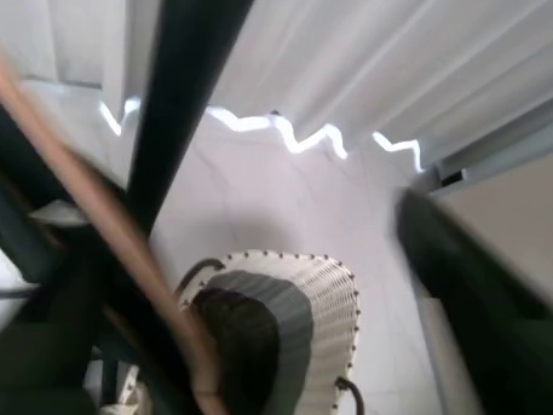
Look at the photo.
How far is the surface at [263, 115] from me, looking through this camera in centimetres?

~131.9 cm

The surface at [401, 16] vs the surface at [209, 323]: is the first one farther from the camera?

No

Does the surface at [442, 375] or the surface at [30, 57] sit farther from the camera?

The surface at [442, 375]

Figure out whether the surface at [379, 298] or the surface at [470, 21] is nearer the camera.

The surface at [470, 21]

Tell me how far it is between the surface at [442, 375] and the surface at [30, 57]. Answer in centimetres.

~152.9 cm

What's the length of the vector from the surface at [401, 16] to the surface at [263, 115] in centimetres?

~55.9 cm

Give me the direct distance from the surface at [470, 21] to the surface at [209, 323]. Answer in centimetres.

~93.9 cm

